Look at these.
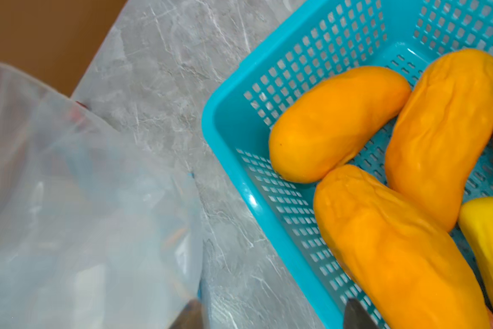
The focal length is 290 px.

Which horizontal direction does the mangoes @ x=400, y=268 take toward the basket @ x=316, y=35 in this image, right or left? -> left
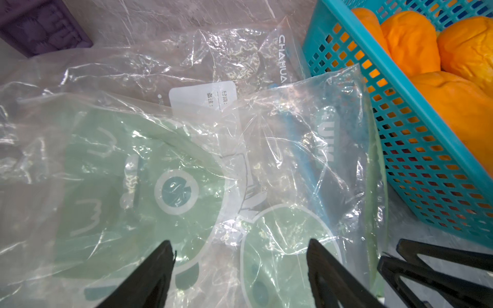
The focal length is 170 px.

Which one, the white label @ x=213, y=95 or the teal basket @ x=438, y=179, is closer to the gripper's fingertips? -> the white label
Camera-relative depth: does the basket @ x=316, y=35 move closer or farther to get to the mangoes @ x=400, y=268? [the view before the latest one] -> closer
